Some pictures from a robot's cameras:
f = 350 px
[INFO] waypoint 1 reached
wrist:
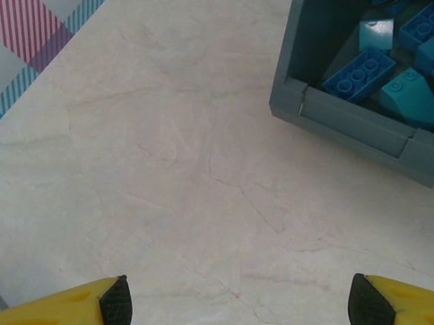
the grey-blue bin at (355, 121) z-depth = 278 millimetres.
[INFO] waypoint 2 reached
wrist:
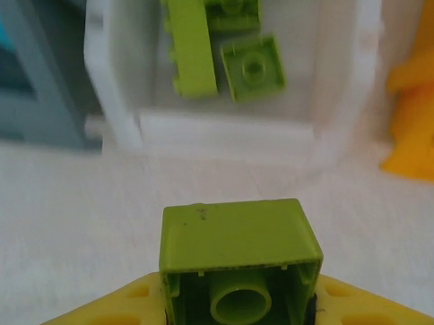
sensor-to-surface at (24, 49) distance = 132 millimetres.
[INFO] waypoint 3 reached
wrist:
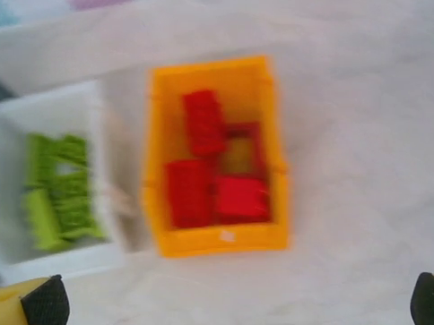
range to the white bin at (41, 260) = 325 millimetres.
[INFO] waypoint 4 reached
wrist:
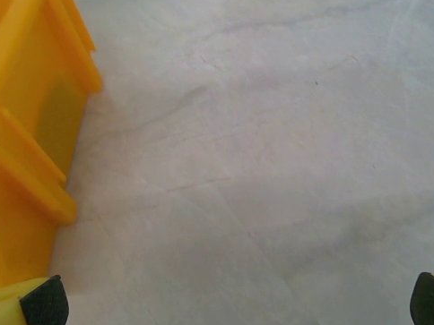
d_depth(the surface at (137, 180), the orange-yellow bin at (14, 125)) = 60 millimetres.
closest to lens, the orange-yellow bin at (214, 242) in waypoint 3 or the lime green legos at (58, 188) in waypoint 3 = The orange-yellow bin.
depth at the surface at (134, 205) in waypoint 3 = 381 millimetres.
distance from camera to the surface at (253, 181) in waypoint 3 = 308 millimetres.
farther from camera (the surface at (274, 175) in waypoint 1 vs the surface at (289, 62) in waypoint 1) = The surface at (274, 175) in waypoint 1.
